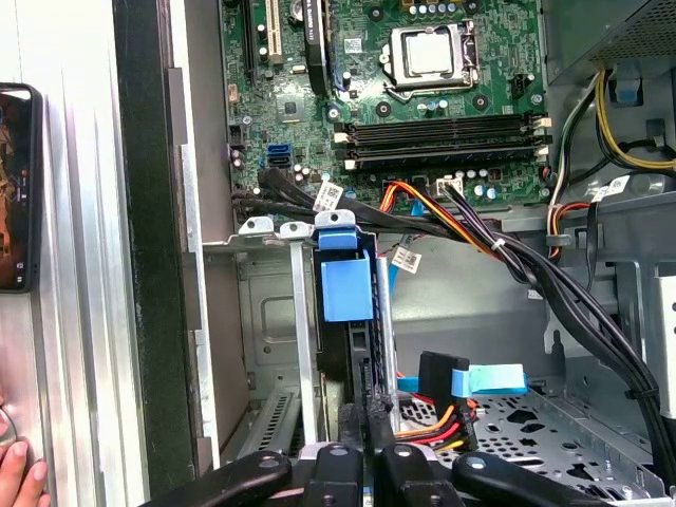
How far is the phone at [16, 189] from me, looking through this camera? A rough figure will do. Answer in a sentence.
That's 0.33 m.
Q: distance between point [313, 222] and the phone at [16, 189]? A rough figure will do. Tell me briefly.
Somewhere around 0.25 m.
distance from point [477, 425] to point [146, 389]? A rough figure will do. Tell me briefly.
Estimated: 0.22 m.
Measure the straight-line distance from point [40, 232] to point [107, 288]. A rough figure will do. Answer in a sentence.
It comes to 0.07 m.
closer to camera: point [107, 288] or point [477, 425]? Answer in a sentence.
It's point [477, 425].
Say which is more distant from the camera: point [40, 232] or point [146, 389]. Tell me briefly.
Probably point [40, 232].
